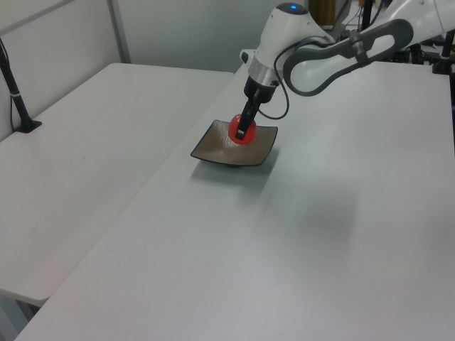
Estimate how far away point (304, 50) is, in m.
0.898
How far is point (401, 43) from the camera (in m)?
0.835
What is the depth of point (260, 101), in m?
1.070
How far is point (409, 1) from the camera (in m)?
0.827
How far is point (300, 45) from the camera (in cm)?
94.2
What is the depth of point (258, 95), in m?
1.059
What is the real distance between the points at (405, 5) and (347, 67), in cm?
15.4
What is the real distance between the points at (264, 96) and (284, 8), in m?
0.213
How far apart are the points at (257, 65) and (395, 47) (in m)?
0.307
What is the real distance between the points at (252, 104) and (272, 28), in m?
0.198
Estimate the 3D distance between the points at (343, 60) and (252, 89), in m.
0.259
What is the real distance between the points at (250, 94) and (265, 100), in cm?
4.0
